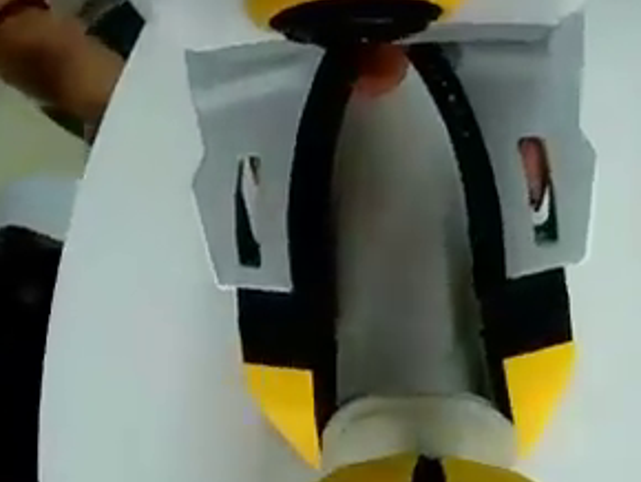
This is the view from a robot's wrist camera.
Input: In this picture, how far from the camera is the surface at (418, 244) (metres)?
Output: 0.161 m
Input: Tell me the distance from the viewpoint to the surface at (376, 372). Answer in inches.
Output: 6.1 in
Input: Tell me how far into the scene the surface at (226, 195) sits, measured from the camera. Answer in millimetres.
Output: 123 mm
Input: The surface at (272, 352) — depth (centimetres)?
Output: 13.2 cm
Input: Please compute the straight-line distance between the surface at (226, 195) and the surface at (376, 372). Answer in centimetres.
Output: 7.8 cm
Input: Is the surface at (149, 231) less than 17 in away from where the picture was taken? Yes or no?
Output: Yes
